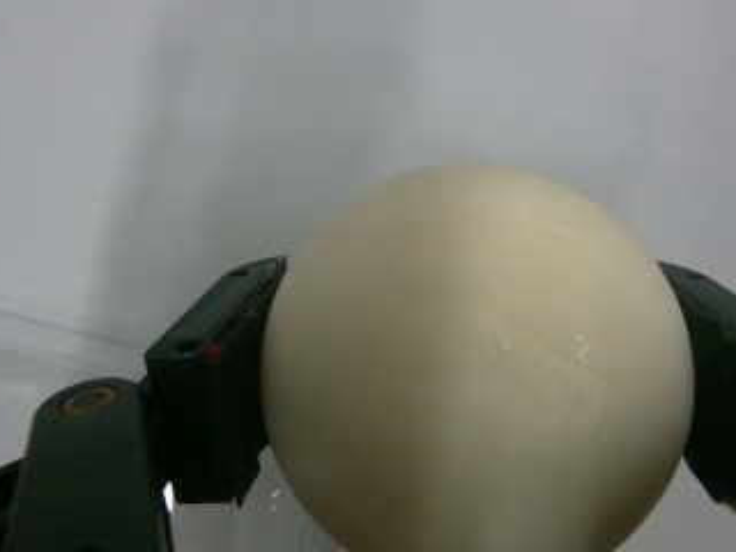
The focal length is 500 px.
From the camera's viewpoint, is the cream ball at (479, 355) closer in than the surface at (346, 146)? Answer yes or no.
Yes
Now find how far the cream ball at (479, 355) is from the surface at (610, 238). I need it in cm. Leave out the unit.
2.7
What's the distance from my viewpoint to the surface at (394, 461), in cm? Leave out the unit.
6.7
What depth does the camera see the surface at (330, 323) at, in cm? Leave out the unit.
7.2
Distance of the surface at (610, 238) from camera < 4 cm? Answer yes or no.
No
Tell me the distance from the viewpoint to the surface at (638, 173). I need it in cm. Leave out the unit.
12.6
